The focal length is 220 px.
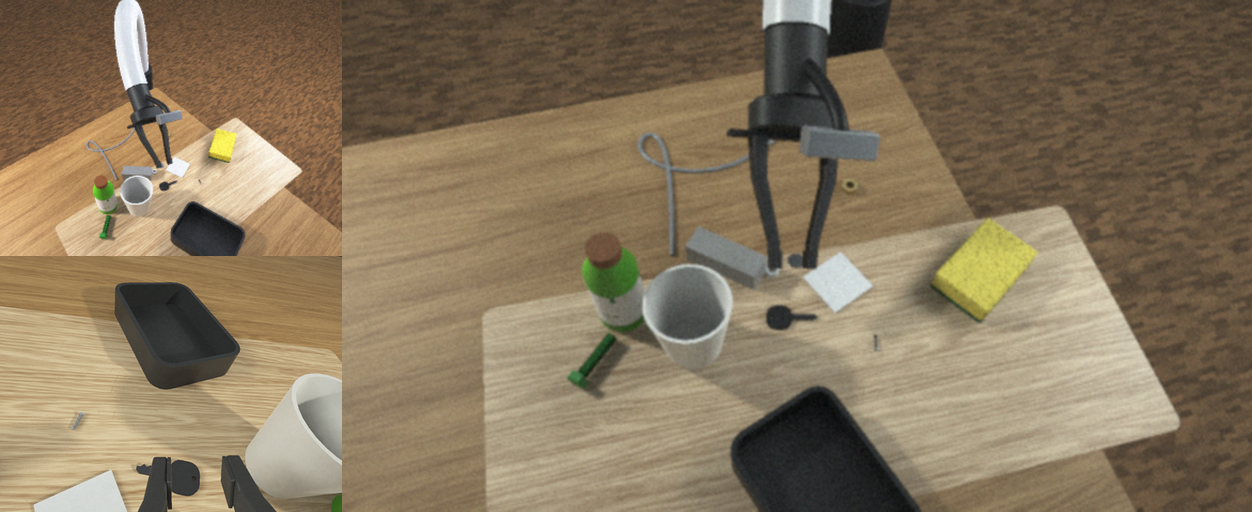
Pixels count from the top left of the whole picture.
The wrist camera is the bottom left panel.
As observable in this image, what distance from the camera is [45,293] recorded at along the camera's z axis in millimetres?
293

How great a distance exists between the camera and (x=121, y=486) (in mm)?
164

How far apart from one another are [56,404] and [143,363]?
0.306 feet

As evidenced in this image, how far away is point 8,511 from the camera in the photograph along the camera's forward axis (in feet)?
0.461

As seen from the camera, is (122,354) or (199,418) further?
(122,354)

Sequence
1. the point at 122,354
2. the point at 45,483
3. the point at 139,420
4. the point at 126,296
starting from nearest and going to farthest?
1. the point at 45,483
2. the point at 139,420
3. the point at 122,354
4. the point at 126,296

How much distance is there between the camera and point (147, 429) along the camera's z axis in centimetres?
20.0

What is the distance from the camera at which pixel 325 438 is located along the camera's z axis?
18.5 cm

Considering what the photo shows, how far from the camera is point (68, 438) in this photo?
0.178 meters

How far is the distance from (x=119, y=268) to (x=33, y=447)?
1.085ft

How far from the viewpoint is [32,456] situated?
164 millimetres

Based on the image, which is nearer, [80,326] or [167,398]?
[167,398]

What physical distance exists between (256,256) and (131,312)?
21.20 inches

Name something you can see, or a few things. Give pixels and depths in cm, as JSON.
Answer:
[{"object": "tray", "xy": [173, 334], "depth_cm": 29.3}, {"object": "cup", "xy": [294, 447], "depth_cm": 13.7}, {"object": "bolt", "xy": [78, 420], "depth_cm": 18.6}, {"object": "key", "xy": [180, 476], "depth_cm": 17.5}]

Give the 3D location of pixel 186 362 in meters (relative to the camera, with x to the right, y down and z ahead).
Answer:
(0.015, -0.021, 0.216)

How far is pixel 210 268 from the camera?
0.479 meters

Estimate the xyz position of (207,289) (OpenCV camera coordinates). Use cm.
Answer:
(6.8, -17.9, 41.0)

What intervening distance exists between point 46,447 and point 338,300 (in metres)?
0.675
